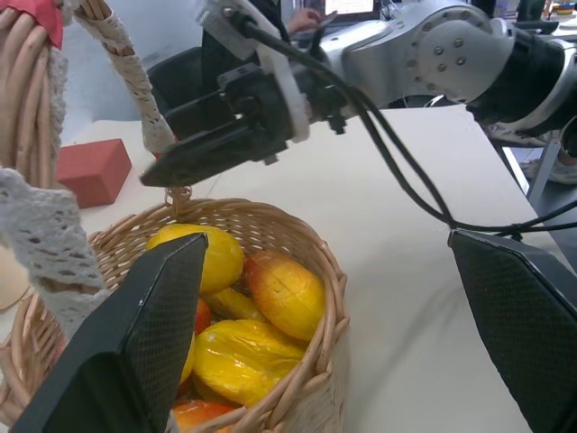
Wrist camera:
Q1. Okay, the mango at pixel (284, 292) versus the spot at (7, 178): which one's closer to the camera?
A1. the spot at (7, 178)

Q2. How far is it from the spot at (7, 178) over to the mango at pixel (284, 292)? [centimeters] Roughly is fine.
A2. ~17 cm

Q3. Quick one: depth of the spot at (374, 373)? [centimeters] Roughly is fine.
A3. ~26 cm

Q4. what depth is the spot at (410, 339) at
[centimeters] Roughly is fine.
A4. ~28 cm

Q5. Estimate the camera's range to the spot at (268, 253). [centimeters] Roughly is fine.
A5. ~26 cm

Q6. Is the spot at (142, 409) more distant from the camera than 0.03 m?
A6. yes

